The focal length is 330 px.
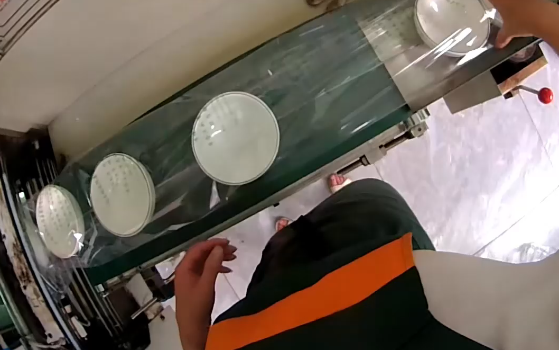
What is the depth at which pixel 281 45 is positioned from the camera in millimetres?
426

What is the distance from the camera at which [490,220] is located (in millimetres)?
1207

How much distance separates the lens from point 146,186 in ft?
1.40

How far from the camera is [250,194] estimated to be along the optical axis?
432 mm

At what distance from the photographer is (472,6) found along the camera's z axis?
365mm

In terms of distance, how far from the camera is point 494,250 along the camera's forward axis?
1186 mm

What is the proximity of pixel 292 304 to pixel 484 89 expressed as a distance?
47.4 centimetres

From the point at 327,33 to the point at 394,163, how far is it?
38.04 inches

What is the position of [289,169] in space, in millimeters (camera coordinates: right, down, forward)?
(14, -7, 430)

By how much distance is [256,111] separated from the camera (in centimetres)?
40.5

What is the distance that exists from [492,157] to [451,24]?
1076mm

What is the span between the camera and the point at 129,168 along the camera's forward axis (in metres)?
0.43

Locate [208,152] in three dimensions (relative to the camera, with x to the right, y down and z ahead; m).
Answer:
(-0.092, -0.026, 0.412)

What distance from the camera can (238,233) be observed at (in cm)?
136.1

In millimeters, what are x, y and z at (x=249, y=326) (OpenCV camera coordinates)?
(-33, 135, 268)
